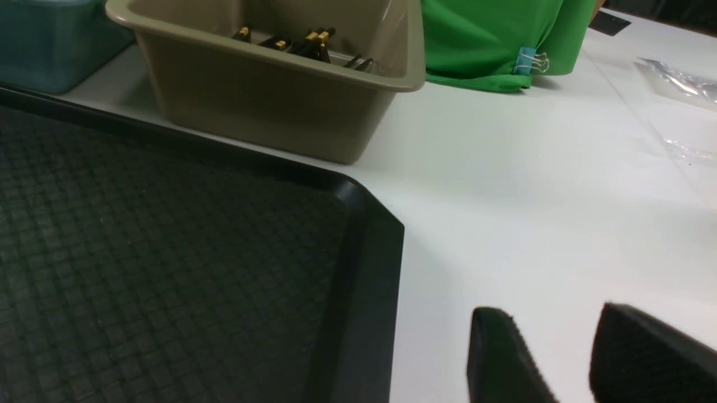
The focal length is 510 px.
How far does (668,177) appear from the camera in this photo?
473 mm

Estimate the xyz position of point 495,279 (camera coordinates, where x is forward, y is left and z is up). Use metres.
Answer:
(0.320, -0.087, -0.046)

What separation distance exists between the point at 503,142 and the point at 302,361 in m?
0.32

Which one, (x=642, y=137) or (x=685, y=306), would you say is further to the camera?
(x=642, y=137)

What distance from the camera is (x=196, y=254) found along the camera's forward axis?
279 mm

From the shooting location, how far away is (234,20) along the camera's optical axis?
1.642 ft

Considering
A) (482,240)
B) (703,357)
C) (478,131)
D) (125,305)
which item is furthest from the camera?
(478,131)

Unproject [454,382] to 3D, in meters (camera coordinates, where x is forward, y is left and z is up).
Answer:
(0.252, -0.048, -0.087)

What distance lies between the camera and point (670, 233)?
0.40 m

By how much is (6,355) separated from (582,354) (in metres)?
0.28

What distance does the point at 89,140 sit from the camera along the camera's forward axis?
342 mm

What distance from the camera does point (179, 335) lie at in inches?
9.29

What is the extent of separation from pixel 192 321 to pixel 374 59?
13.83 inches

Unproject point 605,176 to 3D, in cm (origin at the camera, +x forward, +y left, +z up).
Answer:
(45.4, -22.1, 2.8)

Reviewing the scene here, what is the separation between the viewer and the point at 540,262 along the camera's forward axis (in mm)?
343

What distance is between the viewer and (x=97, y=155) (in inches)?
13.05

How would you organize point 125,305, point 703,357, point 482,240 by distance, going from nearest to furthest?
point 703,357 < point 125,305 < point 482,240

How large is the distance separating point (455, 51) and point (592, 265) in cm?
30.2

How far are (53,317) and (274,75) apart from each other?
186mm

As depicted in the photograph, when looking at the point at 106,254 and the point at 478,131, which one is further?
the point at 478,131

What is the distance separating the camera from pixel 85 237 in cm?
27.3

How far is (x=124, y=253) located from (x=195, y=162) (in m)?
0.10

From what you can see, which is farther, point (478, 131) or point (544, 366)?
point (478, 131)
